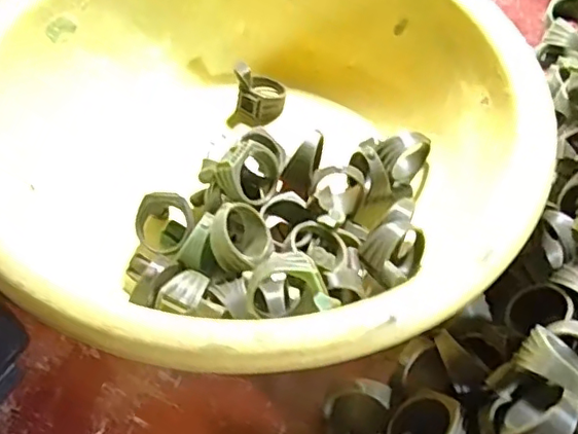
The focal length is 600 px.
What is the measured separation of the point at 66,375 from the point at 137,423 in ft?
0.12

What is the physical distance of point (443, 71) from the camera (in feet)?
0.94

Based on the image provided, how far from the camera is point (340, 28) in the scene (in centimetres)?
32.1

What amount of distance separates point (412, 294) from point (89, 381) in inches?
5.38

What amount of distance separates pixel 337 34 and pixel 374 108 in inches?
1.76

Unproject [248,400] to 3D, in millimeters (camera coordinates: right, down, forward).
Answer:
(-16, 72, 236)

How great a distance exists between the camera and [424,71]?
0.30 metres

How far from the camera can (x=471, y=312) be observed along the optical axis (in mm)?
221

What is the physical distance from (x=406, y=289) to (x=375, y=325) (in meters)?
0.02

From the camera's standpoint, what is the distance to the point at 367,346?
174 millimetres

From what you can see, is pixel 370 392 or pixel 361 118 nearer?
pixel 370 392

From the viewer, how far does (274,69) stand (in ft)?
1.14

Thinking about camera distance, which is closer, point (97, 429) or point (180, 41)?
point (97, 429)

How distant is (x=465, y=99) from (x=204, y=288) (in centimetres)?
14.6

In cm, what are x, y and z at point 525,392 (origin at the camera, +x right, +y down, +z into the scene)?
(8.2, 6.1, 20.9)

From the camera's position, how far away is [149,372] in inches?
9.50

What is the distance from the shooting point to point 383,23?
30.6cm

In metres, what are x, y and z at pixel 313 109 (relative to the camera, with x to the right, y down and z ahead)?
(0.013, -0.059, 0.331)

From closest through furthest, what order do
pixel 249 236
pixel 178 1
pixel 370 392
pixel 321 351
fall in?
1. pixel 321 351
2. pixel 370 392
3. pixel 249 236
4. pixel 178 1

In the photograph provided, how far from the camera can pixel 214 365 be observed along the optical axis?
6.63 inches

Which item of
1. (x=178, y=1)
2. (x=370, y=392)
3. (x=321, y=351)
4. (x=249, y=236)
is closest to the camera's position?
(x=321, y=351)

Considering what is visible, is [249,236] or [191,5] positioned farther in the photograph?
[191,5]
